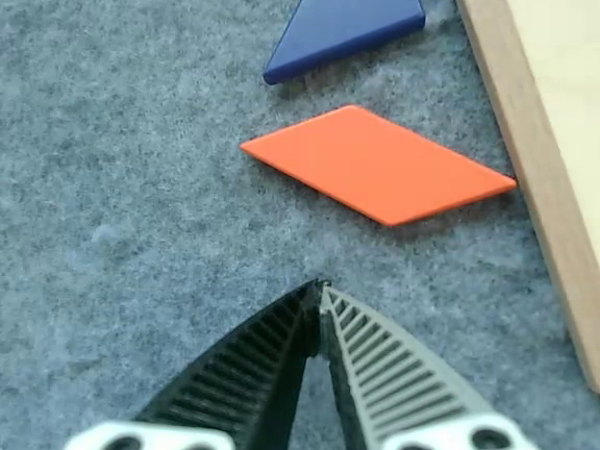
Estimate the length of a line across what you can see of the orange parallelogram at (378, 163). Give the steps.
Real span ≈ 2.4 cm
Edges: (357, 209), (397, 125)
Apparent span = √((397 − 357)² + (209 − 125)²) = 93 px
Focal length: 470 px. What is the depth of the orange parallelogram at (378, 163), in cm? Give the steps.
Distance = focal length × real span ÷ apparent span = 470 × 2.4 ÷ 93 = 12.1 cm
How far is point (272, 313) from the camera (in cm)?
11.4
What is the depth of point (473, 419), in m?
0.08
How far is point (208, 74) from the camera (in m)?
0.14
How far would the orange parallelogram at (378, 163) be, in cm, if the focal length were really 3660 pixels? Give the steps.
Distance = focal length × real span ÷ apparent span = 3660 × 2.4 ÷ 93 = 94.5 cm
